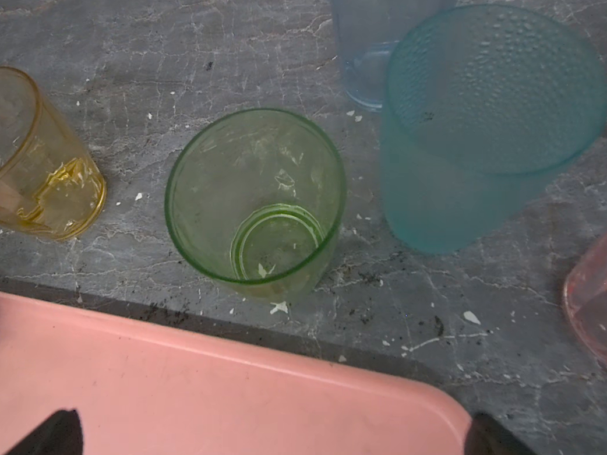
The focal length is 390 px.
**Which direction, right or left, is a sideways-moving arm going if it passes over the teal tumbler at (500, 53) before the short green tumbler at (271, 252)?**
left

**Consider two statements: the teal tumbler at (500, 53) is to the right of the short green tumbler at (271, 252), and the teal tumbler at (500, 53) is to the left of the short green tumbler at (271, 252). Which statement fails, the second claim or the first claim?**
the second claim

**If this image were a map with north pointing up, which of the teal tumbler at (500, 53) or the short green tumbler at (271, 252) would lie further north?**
the teal tumbler

